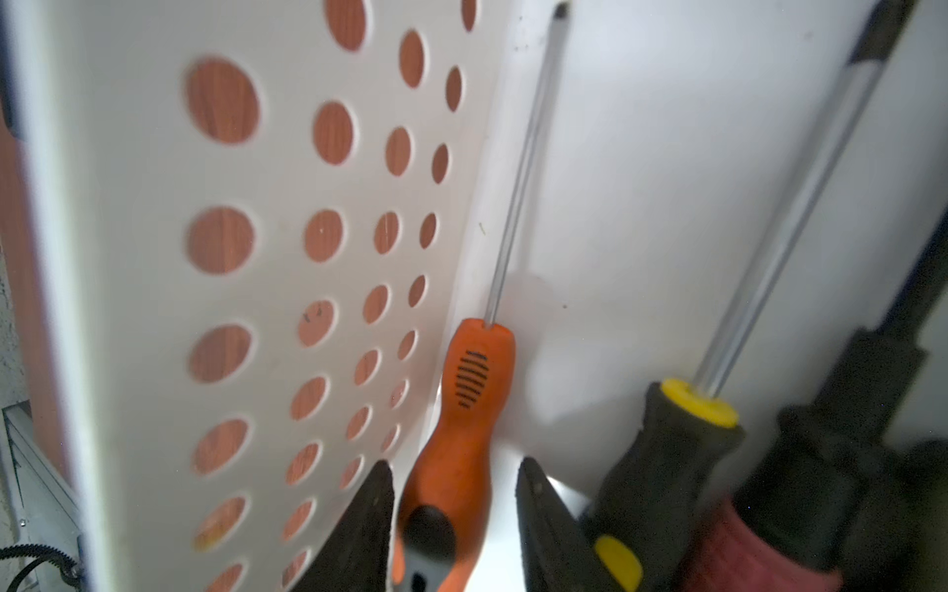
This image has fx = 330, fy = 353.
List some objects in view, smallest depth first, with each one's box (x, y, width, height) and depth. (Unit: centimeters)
1. black and yellow screwdriver: [581, 0, 326, 592]; 7.4 cm
2. orange screwdriver: [393, 2, 176, 590]; 8.8 cm

